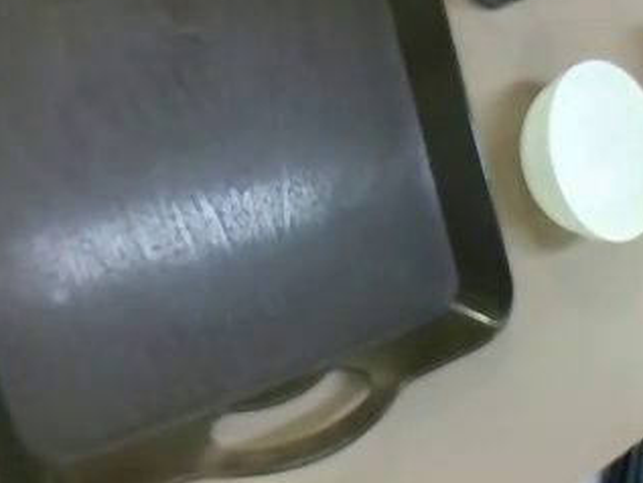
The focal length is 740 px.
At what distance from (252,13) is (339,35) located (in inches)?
2.05

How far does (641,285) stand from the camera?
0.493 meters

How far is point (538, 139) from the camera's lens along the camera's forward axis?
1.372 feet

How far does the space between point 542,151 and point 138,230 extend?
0.233 meters

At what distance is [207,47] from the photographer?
35.9 centimetres

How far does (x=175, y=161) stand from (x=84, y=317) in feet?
0.281

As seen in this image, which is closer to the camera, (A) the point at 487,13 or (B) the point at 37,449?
(B) the point at 37,449

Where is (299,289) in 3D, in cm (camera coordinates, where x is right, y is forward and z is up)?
(-1.2, 37.6, -2.4)

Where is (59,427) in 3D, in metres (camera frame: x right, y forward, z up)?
(-0.120, 0.314, -0.083)

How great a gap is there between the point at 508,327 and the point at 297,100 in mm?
187

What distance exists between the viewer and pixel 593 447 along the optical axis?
0.460 metres

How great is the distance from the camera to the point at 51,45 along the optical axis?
0.319m

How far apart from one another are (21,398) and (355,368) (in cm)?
17.2

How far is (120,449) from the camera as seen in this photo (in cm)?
32.7

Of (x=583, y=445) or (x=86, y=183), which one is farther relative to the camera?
(x=583, y=445)

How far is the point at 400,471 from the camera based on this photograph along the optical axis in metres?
0.393

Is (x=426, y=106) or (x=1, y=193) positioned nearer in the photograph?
(x=1, y=193)

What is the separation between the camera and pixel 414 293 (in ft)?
1.342

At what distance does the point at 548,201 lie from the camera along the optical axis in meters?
0.424

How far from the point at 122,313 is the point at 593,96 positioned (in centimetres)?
30.2

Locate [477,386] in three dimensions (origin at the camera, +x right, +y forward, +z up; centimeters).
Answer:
(9.0, 42.1, -8.6)
